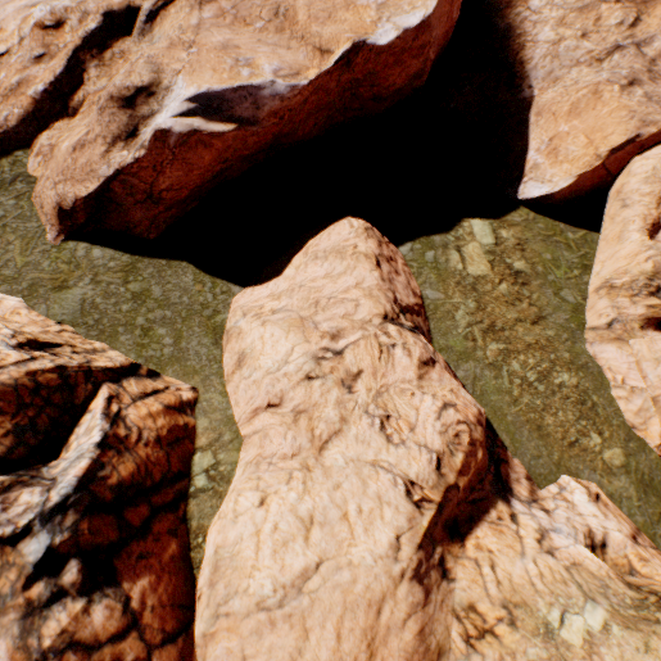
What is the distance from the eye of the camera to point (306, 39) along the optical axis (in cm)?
2180

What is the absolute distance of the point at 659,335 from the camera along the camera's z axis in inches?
808

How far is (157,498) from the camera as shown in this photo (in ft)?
43.6

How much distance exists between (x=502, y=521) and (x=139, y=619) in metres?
11.5

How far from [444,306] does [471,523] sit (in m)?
10.7

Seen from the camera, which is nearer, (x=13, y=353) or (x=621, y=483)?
(x=13, y=353)

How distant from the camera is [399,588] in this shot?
12.9 m

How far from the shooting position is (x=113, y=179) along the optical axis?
19020mm

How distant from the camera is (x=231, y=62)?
19.5 metres

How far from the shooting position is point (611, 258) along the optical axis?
22399 mm

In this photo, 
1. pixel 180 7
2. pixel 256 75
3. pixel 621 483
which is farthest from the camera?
pixel 180 7

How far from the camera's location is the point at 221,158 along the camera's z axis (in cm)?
2006

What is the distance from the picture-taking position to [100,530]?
11.3m

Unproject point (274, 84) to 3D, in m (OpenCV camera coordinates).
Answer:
(-2.78, -12.17, 19.43)

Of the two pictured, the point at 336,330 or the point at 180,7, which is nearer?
the point at 336,330

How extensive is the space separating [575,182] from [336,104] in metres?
15.4

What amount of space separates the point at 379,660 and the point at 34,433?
11966mm

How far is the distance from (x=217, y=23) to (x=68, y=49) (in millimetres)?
8624

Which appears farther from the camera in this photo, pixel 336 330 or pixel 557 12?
pixel 557 12

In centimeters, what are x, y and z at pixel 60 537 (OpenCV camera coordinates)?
(-679, 515, 1061)

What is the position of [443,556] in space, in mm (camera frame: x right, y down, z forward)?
(3614, 7177, 13696)

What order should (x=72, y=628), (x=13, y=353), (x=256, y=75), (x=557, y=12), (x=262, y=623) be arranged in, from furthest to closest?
1. (x=557, y=12)
2. (x=256, y=75)
3. (x=13, y=353)
4. (x=262, y=623)
5. (x=72, y=628)

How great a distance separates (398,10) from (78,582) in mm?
28721
